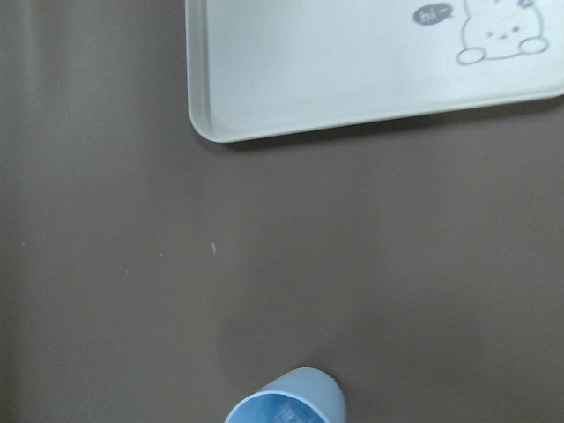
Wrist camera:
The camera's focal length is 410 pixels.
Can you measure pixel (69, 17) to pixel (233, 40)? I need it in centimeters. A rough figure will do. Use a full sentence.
Taking depth into account, pixel (69, 17) and pixel (233, 40) are 19 centimeters apart.

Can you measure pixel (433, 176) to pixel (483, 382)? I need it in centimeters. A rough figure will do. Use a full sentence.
Taking depth into account, pixel (433, 176) and pixel (483, 382) are 16 centimeters apart.

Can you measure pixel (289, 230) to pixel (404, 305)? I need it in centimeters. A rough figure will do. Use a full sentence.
Taking depth into account, pixel (289, 230) and pixel (404, 305) are 11 centimeters apart.

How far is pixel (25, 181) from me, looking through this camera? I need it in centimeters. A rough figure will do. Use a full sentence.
In camera coordinates, pixel (25, 181) has a depth of 43 centimeters.

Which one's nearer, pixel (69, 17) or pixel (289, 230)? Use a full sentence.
Between pixel (69, 17) and pixel (289, 230), the one closer to the camera is pixel (289, 230).

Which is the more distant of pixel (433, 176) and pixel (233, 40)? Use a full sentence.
Of the pair pixel (433, 176) and pixel (233, 40), the one farther out is pixel (233, 40).

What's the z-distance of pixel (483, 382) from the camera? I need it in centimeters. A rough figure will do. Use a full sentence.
From the lens, pixel (483, 382) is about 30 centimeters away.

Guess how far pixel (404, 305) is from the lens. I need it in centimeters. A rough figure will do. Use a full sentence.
The distance from the camera to pixel (404, 305) comes out to 32 centimeters.

